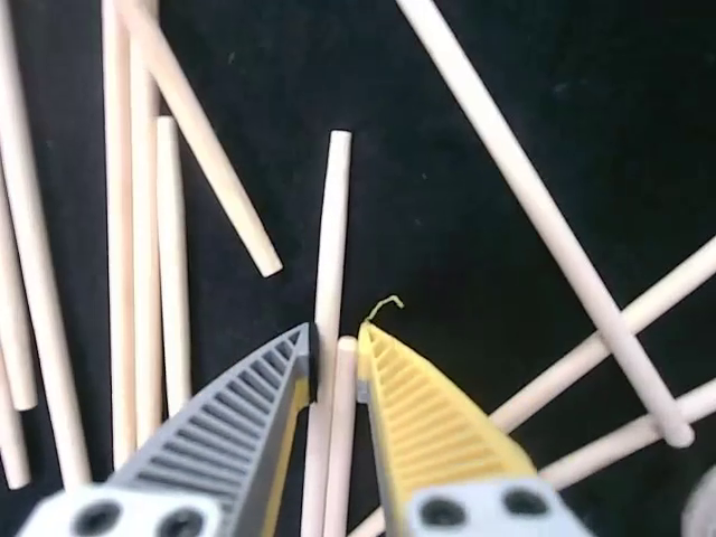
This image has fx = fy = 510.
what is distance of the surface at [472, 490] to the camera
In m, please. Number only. 0.077
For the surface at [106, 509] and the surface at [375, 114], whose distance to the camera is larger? surface at [375, 114]
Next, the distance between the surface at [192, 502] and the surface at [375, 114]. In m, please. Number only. 0.088
